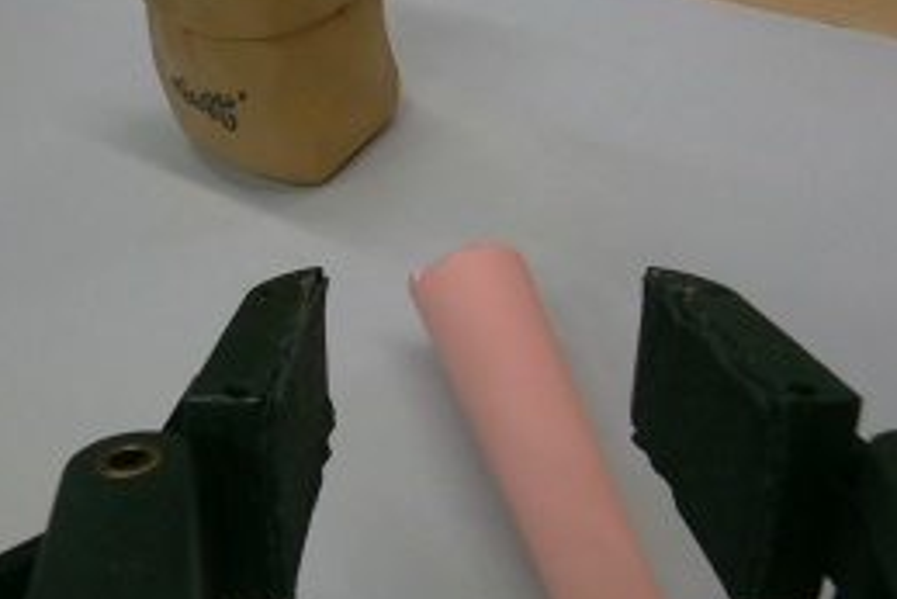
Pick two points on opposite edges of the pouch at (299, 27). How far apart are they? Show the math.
Real span ~ 7.2 cm
Endpoints: (154, 49), (381, 16)
Apparent span = sqrt((381 - 154)**2 + (49 - 16)**2) = 229 px
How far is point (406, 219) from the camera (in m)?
0.242
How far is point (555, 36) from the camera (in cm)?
30.5
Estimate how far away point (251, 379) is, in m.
0.075
